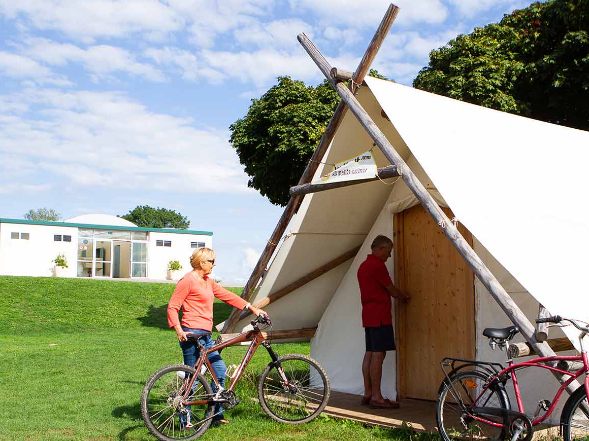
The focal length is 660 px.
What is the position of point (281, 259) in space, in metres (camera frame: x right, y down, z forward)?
(-0.14, 0.44, 7.40)

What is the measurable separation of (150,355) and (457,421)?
341 inches

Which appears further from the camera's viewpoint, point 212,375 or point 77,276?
point 77,276

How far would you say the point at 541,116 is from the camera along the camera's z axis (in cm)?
1803

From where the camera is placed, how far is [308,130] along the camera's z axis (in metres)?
16.5

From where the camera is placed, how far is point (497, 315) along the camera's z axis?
241 inches

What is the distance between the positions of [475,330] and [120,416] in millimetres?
3700

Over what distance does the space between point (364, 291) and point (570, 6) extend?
13591mm

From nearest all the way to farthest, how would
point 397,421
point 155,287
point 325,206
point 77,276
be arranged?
point 397,421
point 325,206
point 155,287
point 77,276

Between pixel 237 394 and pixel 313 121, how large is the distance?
10387 mm

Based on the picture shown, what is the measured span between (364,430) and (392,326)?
1558 millimetres

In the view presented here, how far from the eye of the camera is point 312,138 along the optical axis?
53.3 ft

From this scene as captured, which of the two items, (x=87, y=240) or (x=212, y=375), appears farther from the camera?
(x=87, y=240)

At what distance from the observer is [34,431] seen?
20.7 ft

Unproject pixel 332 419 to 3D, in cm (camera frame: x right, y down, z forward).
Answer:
(36, 188, 613)

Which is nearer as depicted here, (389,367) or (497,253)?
(497,253)

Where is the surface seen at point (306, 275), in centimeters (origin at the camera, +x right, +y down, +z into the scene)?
(15, 65, 779)

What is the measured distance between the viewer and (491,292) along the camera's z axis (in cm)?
464

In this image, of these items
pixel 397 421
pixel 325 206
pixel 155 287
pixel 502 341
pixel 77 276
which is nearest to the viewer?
pixel 502 341

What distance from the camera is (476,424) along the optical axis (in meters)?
4.87

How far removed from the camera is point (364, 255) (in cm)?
777

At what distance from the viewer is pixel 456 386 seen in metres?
5.02

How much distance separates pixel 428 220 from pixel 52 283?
20412 mm
